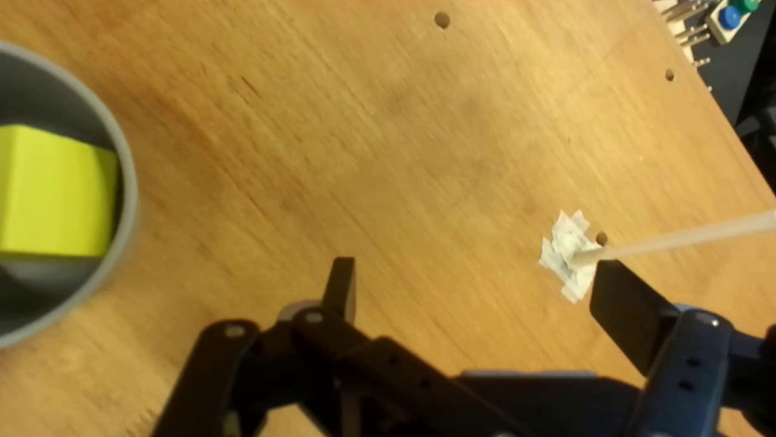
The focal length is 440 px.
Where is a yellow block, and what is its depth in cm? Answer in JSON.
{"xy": [57, 172], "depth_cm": 12.4}
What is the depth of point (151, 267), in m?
0.18
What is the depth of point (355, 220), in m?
0.21
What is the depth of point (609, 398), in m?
0.09
